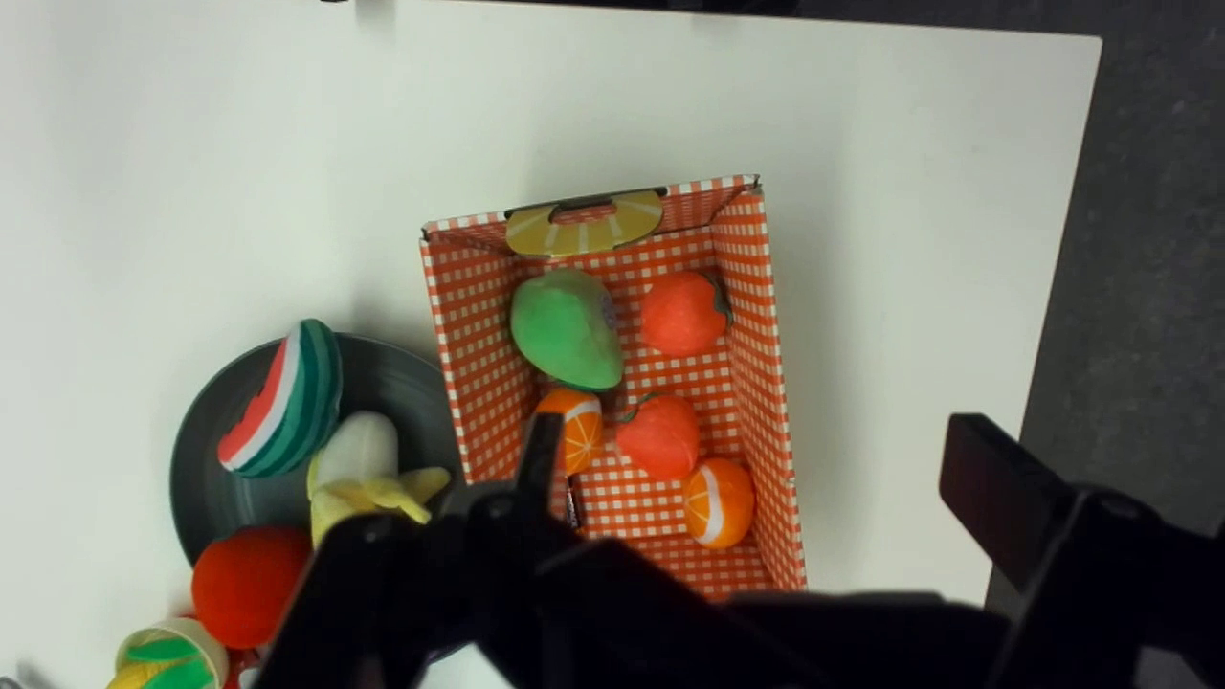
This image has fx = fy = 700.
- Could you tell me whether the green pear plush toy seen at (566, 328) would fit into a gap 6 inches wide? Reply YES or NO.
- YES
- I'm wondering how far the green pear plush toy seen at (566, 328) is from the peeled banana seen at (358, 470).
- 6.7 inches
